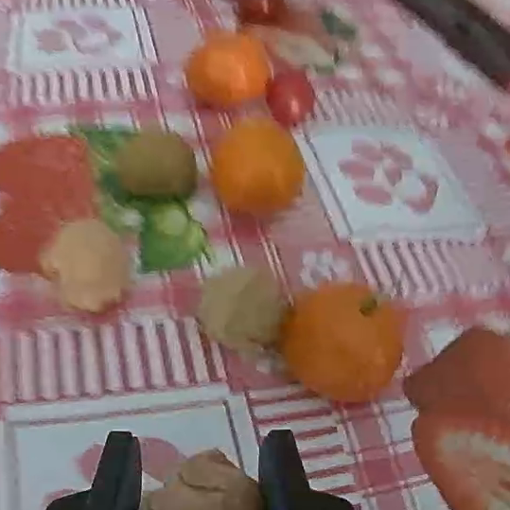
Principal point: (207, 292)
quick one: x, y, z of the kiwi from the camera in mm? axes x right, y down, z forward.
(-14, -50, 204)
